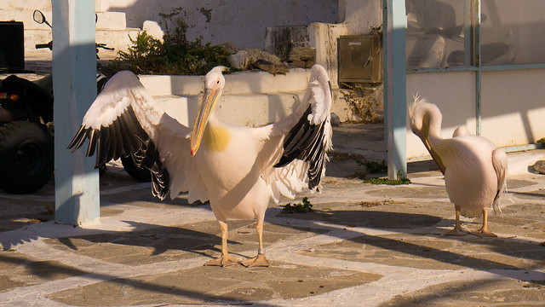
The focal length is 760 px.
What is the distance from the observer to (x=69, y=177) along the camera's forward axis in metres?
7.19

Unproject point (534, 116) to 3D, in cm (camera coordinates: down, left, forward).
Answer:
(-54, -381, 1109)

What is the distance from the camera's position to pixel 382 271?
539cm

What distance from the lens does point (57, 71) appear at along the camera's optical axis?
7219 millimetres

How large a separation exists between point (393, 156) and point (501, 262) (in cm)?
379

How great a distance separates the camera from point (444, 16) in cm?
992

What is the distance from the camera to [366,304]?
4660mm

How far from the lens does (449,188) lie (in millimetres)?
6559

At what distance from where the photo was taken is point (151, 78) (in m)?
11.5

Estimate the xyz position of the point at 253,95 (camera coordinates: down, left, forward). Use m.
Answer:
(-1.01, 0.33, 13.16)

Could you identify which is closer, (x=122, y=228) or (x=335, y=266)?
(x=335, y=266)

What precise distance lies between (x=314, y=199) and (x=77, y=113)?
2.76 meters

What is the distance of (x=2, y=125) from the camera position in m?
8.91

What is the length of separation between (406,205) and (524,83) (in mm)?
3971

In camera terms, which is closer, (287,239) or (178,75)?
(287,239)

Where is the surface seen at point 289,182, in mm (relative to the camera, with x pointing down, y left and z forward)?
(230, -130, 5977)

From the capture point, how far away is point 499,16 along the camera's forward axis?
417 inches

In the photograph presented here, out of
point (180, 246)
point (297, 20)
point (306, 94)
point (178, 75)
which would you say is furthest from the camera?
point (297, 20)

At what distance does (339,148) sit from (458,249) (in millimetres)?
6198

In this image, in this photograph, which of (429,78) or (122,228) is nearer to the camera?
(122,228)

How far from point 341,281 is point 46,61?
1093 cm

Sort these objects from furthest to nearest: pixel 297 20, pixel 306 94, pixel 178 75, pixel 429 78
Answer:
pixel 297 20, pixel 178 75, pixel 429 78, pixel 306 94

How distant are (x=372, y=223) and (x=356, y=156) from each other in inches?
171
